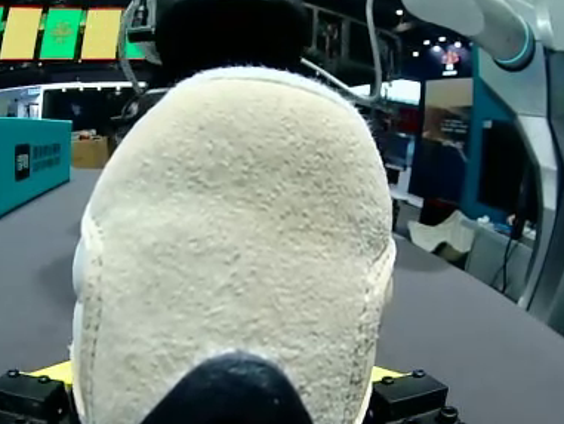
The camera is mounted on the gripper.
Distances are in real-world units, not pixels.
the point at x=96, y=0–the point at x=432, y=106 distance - 17 feet
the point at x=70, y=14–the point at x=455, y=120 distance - 19 feet
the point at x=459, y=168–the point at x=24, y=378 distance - 13 feet
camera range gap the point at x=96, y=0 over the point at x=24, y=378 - 12 feet
